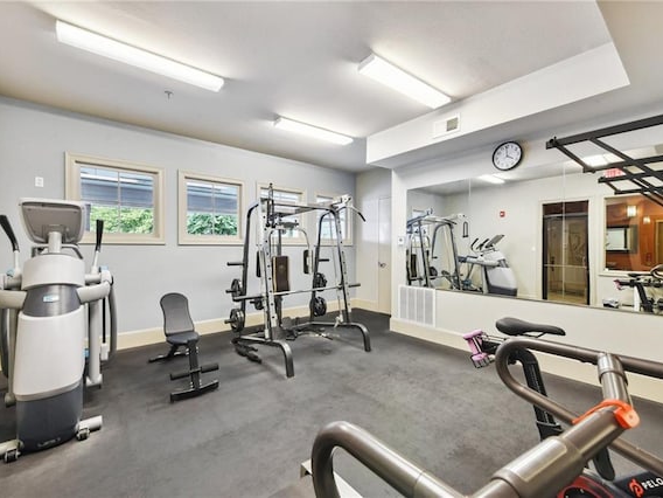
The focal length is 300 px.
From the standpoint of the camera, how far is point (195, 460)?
1988 millimetres

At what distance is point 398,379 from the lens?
319 centimetres

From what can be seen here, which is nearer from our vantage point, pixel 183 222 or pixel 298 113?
pixel 298 113

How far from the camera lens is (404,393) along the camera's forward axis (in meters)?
2.88

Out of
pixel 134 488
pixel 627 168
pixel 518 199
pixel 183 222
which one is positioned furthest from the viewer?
pixel 183 222

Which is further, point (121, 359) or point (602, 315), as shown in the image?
point (121, 359)

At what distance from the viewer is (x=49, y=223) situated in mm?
2397

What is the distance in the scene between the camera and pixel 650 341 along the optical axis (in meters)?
2.74

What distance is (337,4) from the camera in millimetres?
2136

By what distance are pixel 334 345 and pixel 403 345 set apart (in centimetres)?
99

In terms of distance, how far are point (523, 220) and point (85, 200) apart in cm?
571

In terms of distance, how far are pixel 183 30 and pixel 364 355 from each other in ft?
12.5

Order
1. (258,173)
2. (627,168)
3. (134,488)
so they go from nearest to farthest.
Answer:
(134,488) < (627,168) < (258,173)

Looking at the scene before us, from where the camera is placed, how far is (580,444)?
44 cm

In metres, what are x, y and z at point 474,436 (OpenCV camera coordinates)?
(1.05, 1.37, 2.20)

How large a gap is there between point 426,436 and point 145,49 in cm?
392

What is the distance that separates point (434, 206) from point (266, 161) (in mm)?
3093

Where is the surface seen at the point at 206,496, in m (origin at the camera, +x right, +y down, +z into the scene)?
(-0.70, 1.39, 1.69)

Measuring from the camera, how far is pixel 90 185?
4.07 m

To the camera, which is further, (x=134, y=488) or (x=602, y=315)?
(x=602, y=315)

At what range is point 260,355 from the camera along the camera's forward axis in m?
3.90

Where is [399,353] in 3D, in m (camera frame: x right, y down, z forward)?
(0.91, 1.39, 3.99)

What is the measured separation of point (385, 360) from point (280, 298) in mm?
1609
